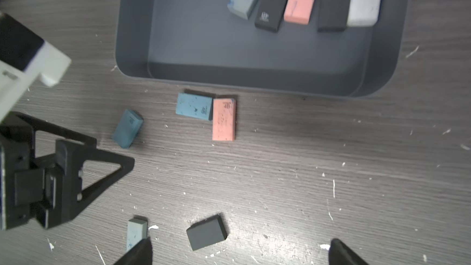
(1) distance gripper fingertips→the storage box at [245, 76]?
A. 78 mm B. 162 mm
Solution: B
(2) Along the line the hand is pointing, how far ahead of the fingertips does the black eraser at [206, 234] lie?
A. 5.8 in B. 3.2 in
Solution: B
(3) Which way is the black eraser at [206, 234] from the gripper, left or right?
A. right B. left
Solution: B
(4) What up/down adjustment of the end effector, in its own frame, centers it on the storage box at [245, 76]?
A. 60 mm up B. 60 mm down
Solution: A
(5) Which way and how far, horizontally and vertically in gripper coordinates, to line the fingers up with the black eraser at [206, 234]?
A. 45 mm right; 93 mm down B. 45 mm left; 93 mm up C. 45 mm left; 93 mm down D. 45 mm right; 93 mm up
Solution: C
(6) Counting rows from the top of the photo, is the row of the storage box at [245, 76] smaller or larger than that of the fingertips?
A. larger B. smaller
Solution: B
